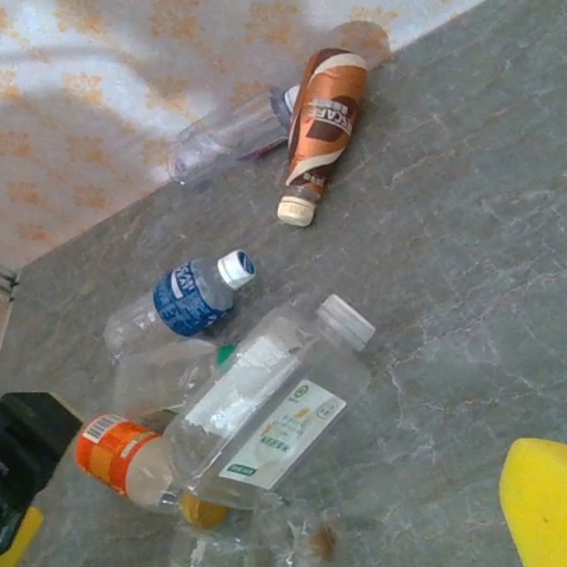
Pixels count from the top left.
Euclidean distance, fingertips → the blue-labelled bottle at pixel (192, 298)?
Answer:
39.9 cm.
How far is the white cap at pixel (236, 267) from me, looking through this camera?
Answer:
48.5 cm.
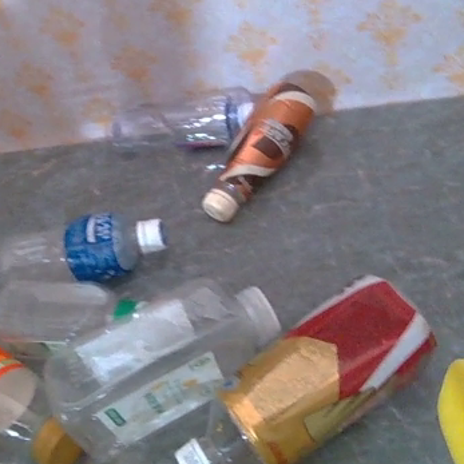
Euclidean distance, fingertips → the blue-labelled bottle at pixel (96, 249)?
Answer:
39.5 cm.
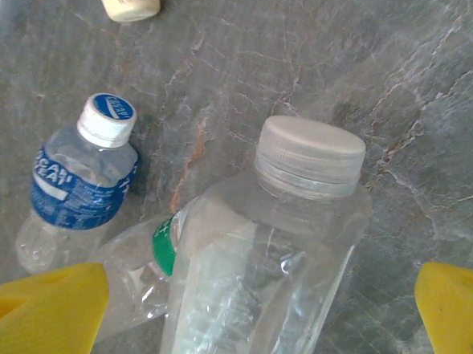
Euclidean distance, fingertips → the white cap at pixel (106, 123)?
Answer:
14.4 cm.
